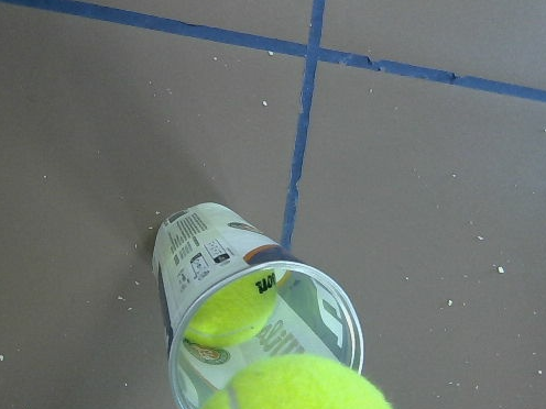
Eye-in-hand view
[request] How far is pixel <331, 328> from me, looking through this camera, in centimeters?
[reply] 23.7
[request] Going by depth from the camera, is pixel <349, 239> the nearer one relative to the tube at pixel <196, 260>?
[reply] No.
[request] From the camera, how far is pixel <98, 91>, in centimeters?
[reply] 36.1
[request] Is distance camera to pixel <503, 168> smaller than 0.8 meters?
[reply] Yes.
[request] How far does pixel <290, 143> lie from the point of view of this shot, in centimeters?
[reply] 40.1
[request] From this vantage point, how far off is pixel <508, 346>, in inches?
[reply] 19.0
